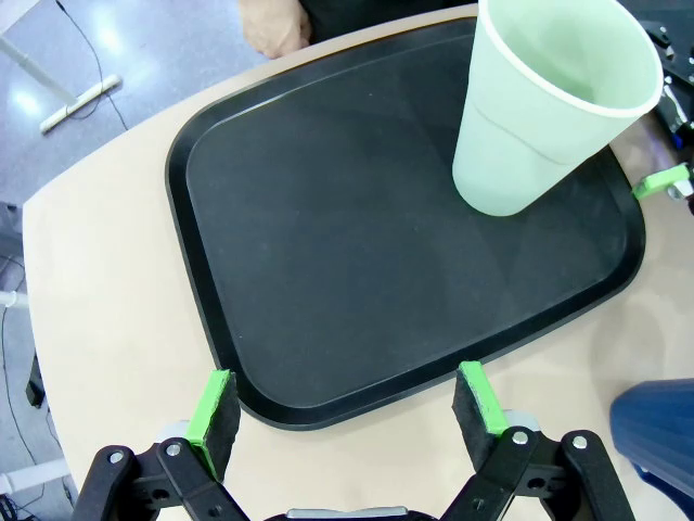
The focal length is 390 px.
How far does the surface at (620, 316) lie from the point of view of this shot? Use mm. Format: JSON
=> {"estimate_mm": 251}
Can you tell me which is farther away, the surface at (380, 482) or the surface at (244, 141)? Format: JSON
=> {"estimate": "surface at (244, 141)"}
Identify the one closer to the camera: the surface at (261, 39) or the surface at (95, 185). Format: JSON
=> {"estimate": "surface at (95, 185)"}
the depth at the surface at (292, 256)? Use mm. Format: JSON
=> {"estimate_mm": 276}
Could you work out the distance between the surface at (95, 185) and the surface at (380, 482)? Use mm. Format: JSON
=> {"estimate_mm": 349}
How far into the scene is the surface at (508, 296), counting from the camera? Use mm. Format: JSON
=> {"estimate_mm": 258}
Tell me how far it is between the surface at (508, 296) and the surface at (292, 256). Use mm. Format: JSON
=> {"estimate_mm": 155}
